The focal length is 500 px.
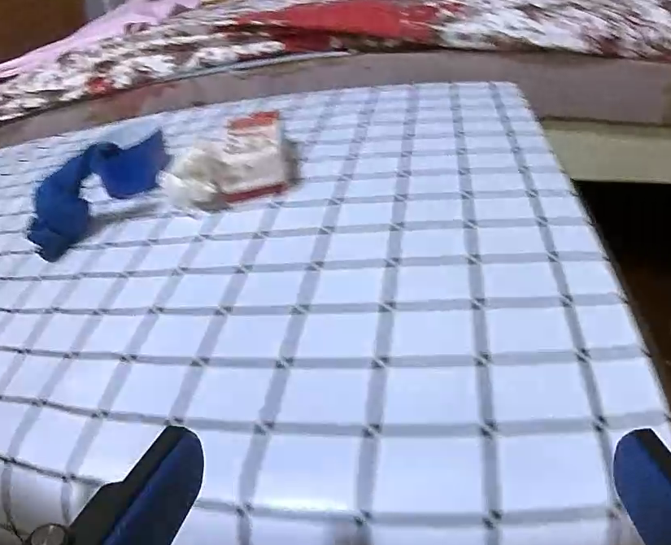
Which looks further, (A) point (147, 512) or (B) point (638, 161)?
(B) point (638, 161)

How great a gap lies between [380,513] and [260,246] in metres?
0.20

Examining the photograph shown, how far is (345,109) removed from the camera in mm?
523

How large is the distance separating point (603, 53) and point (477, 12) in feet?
0.59

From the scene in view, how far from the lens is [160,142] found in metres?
0.43

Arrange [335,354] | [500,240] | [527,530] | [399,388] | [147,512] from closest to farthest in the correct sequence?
[147,512] < [527,530] < [399,388] < [335,354] < [500,240]

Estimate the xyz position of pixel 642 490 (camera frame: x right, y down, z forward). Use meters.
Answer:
(0.061, 0.045, 0.080)

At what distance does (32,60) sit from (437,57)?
0.91 meters

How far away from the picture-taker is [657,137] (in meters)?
0.61

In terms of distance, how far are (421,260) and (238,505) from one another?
0.17 m

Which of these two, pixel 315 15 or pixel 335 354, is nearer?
pixel 335 354

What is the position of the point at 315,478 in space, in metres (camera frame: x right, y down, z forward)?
(-0.009, 0.077, 0.177)

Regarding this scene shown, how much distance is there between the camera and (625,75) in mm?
564

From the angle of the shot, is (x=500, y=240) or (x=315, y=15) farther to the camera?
(x=315, y=15)

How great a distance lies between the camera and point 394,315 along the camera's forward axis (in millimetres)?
246

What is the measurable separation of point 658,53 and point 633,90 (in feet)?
0.23

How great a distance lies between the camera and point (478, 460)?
0.17 metres

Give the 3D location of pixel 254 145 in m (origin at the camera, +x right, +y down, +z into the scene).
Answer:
(-0.064, -0.099, 0.379)

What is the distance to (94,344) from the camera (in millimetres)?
266

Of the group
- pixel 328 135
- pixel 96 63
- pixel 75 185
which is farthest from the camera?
pixel 96 63

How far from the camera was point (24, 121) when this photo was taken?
0.72 m

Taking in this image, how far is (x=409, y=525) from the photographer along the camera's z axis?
0.16m

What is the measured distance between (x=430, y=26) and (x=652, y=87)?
0.33 m
